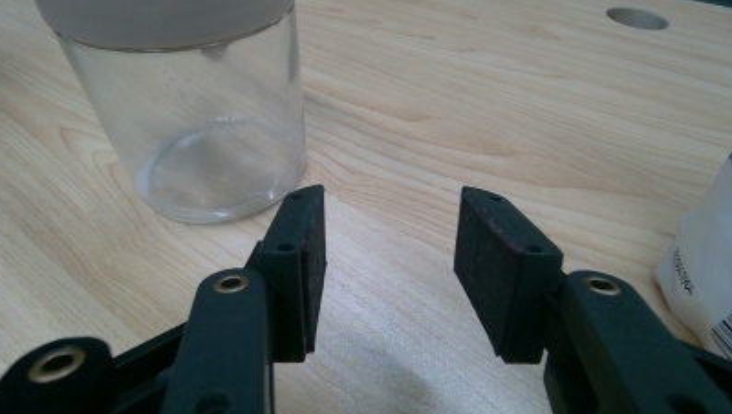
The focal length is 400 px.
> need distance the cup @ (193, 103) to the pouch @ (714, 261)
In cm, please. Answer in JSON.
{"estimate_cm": 17.1}
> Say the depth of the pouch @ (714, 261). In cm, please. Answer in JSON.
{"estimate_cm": 12.3}
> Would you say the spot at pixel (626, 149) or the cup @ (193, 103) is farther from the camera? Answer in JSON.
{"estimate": "spot at pixel (626, 149)"}
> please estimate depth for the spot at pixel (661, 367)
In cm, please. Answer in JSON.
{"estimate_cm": 5.2}
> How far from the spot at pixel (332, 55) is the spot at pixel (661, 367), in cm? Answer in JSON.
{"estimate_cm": 26.1}
